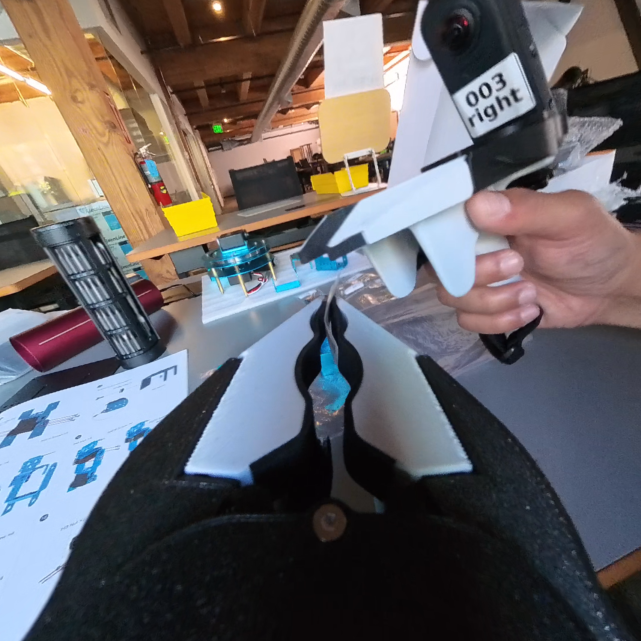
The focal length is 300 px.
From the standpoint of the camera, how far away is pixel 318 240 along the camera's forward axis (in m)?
0.13

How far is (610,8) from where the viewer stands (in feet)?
15.05

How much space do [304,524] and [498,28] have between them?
232 mm

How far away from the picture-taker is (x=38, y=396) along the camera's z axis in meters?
0.39

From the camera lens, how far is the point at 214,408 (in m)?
0.08

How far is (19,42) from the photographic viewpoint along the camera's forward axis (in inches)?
113.79

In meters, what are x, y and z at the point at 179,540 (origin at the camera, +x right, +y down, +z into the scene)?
(-0.023, 0.036, 0.050)

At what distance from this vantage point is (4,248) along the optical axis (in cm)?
201.9

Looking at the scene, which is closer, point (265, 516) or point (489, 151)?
point (265, 516)

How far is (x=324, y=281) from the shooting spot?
51.9cm

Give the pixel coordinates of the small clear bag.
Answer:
(330, 327)

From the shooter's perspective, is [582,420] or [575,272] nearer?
[575,272]

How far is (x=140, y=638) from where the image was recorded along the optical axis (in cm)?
4.0

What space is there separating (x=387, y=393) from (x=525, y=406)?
0.622 feet

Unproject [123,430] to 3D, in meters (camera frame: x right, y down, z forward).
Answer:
(-0.185, 0.104, 0.292)

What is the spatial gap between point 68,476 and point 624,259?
42.4cm

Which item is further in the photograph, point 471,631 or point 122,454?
point 122,454

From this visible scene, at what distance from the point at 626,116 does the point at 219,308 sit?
238.8 centimetres
